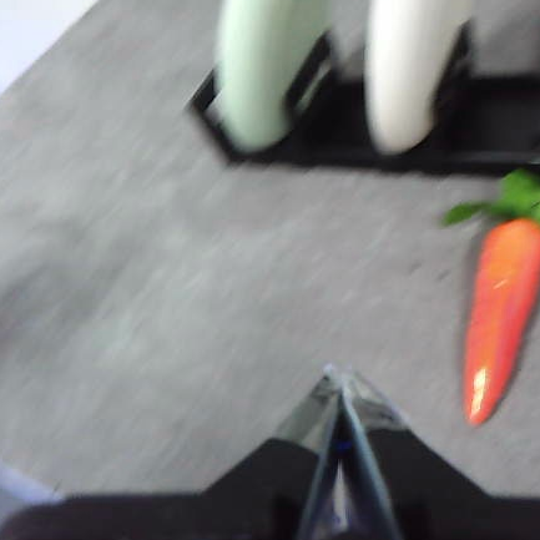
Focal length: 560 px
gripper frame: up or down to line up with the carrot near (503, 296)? The gripper should go down.
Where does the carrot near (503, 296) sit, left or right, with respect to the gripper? From what I can see, right.
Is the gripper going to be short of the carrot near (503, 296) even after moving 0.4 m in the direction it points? No
